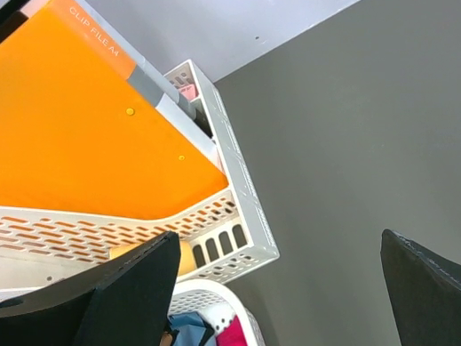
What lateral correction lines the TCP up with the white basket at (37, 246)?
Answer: 0.286 meters left.
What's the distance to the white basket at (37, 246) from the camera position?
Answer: Roughly 0.409 meters.
